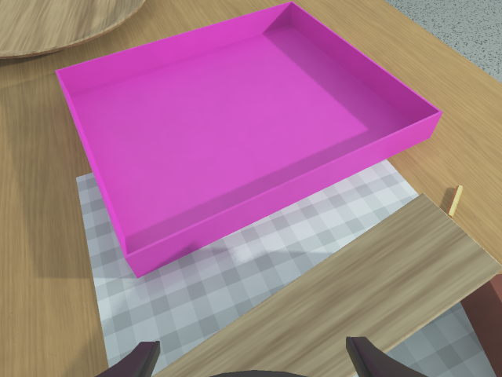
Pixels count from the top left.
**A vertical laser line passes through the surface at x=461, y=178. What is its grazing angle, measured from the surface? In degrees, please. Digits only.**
90

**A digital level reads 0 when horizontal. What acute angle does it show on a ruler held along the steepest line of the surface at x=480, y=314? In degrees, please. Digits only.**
90

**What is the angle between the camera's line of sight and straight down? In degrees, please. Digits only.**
38

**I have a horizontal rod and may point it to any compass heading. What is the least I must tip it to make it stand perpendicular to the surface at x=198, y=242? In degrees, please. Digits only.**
0

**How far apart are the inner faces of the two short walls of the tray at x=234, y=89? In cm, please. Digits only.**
25

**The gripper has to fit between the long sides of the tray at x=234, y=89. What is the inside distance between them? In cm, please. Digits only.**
21

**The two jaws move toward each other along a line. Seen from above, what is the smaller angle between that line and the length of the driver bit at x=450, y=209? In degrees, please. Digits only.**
56

